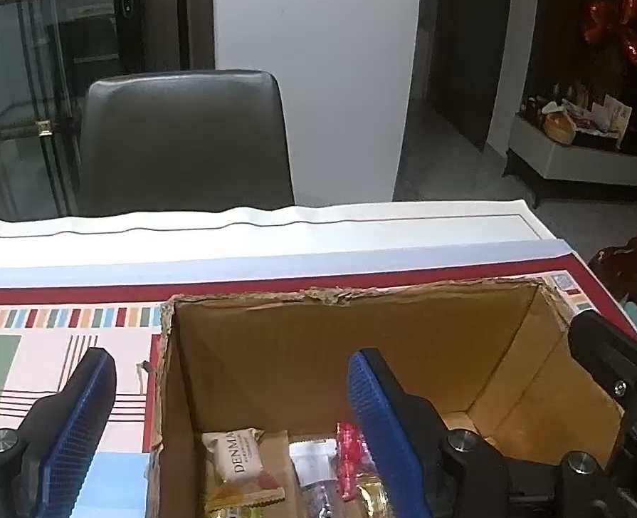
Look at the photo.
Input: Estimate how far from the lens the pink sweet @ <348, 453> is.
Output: 0.28 m.
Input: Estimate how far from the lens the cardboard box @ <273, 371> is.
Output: 0.25 m.
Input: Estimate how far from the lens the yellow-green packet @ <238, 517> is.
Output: 0.24 m.
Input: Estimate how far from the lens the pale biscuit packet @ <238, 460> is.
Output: 0.25 m.
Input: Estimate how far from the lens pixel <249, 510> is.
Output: 0.25 m.
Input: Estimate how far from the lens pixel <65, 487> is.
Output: 0.07 m.
